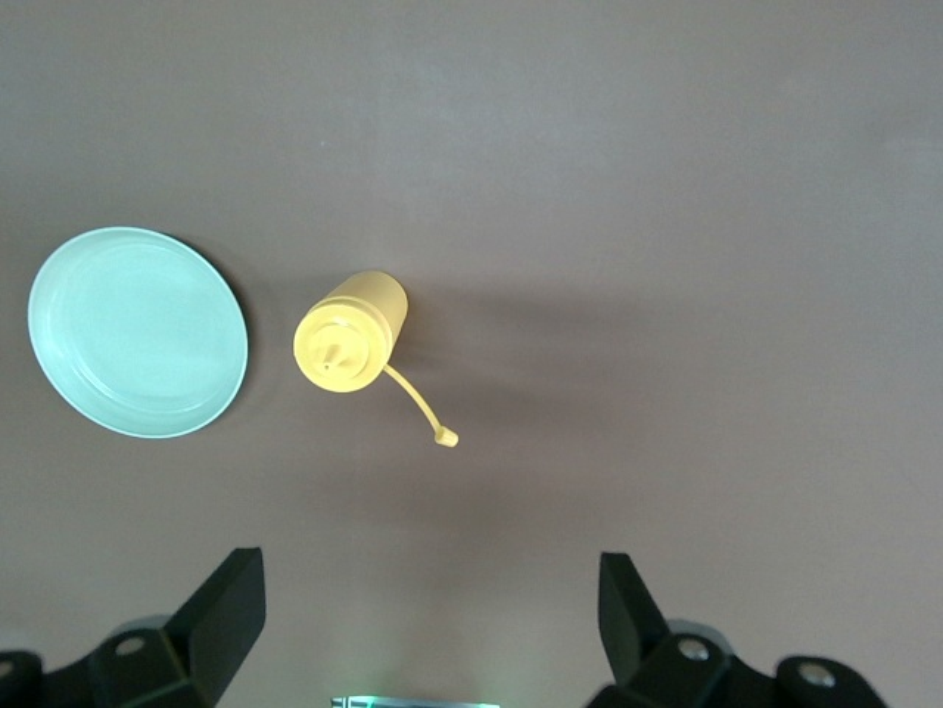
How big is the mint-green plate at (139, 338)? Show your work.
Real size ≈ 20.0 cm
Edges: (56, 250), (219, 414)
Apparent size = √((219 - 56)² + (414 - 250)²) = 231 px
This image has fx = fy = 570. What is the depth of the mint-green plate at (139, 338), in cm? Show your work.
Depth = focal length · real size / apparent size = 570 · 20.0 / 231 = 49.4 cm
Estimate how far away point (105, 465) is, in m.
0.583
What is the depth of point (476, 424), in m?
0.570
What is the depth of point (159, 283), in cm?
52.5
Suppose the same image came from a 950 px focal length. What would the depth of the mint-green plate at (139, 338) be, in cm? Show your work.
Depth = focal length · real size / apparent size = 950 · 20.0 / 231 = 82.3 cm
